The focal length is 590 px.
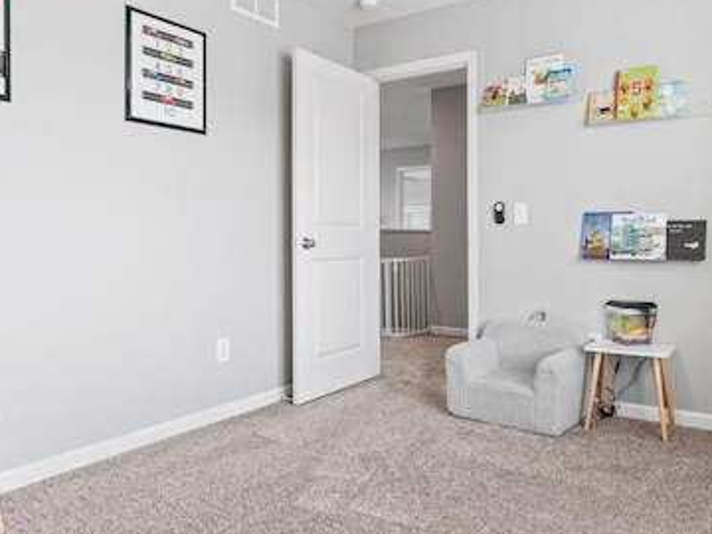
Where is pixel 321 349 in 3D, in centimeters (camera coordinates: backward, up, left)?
(-356, -48, 18)

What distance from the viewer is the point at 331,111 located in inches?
141

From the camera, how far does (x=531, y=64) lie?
3207 mm

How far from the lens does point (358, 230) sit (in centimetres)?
385

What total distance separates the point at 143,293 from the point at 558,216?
2162 mm

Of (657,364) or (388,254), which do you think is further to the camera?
(388,254)

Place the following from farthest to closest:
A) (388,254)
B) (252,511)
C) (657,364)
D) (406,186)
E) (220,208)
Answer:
(406,186)
(388,254)
(220,208)
(657,364)
(252,511)

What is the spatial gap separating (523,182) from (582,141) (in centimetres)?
41

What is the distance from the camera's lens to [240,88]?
3293 mm

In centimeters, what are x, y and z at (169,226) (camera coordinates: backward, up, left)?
(-299, 20, 88)

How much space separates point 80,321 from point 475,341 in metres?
1.91

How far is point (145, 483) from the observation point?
244cm

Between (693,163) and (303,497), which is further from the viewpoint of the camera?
(693,163)

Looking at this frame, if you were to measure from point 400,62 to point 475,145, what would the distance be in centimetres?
83

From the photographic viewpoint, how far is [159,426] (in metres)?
2.97

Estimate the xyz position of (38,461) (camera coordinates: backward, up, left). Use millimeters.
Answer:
(-2548, -758, 1220)

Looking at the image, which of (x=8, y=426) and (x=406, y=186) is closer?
(x=8, y=426)

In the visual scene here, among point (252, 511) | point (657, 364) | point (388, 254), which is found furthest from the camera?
point (388, 254)

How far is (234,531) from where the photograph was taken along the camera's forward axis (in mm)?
2007

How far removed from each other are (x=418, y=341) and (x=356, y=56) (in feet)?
8.66

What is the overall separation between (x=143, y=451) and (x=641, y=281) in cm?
253

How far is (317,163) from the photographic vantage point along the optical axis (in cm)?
351

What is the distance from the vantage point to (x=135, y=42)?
280 centimetres
